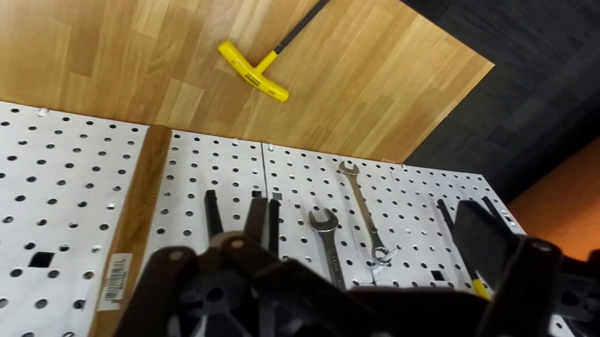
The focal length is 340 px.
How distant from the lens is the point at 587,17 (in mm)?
1268

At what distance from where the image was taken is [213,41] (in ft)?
1.295

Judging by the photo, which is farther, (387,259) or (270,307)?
(387,259)

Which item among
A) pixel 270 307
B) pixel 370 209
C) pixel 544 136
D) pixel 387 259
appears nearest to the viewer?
pixel 270 307

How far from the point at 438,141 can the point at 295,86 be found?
1.451 m

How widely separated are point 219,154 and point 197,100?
7.5cm

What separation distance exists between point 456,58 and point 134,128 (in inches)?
17.26

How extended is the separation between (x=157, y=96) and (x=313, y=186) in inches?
9.13

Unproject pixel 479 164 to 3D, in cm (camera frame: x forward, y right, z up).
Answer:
(187.8, 99.0, 3.8)

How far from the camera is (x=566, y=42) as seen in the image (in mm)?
1342

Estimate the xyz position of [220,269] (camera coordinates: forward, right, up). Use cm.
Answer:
(11.2, -2.5, -3.2)

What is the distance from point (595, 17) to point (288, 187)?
149.3cm

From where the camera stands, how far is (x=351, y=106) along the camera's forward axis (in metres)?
0.492

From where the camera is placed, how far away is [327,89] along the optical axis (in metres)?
0.465

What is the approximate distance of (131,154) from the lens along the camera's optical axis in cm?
40.9

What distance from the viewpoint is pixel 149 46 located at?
38.7 centimetres

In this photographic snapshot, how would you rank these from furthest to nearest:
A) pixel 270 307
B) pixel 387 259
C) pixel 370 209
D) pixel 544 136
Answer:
pixel 544 136 → pixel 370 209 → pixel 387 259 → pixel 270 307

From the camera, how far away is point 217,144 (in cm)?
47.1

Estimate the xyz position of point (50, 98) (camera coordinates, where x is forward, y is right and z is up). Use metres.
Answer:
(0.410, -0.294, 0.088)

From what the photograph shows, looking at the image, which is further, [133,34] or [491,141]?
[491,141]

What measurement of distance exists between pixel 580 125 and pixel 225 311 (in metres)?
2.162

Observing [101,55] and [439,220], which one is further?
[439,220]

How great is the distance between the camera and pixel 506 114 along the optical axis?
63.70 inches
